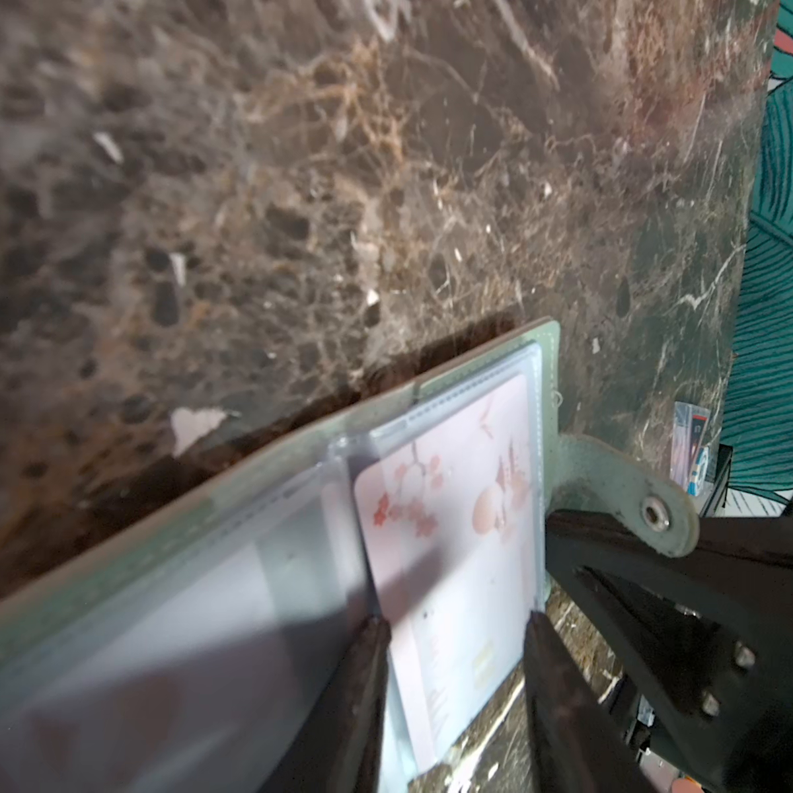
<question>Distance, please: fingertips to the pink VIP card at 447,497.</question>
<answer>28 millimeters.</answer>
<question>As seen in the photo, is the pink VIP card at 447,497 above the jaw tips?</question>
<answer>Yes.</answer>
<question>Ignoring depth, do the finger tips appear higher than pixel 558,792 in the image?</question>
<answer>Yes.</answer>
